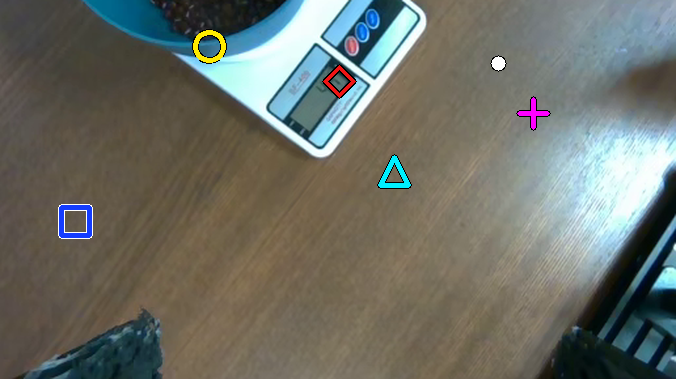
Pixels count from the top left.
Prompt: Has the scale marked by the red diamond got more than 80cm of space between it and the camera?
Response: no

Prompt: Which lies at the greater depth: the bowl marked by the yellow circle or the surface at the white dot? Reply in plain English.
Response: The surface at the white dot is further.

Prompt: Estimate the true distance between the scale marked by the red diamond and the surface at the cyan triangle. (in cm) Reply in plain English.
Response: About 8.6cm.

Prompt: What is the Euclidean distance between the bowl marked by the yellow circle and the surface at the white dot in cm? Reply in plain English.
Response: I get 24.1cm.

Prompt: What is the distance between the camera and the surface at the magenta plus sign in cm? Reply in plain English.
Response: The surface at the magenta plus sign sits about 36.1cm away.

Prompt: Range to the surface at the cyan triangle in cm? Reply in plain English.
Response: Roughly 35.8cm from the viewpoint.

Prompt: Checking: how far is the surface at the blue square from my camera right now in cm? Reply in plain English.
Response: That's 36.0cm.

